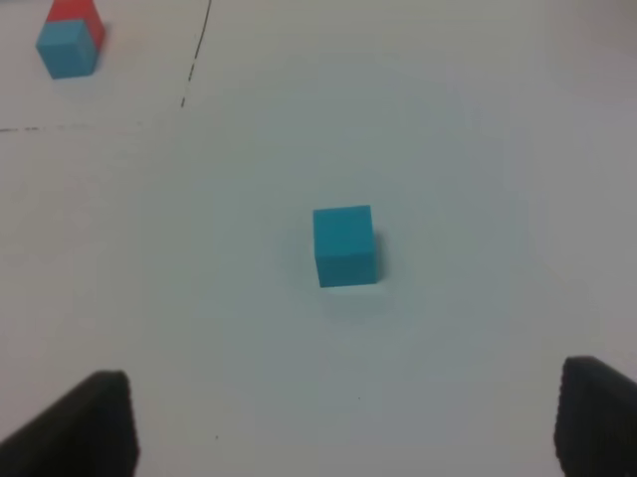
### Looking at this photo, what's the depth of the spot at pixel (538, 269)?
Its depth is about 0.432 m.

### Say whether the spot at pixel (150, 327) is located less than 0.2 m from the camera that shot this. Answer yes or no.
no

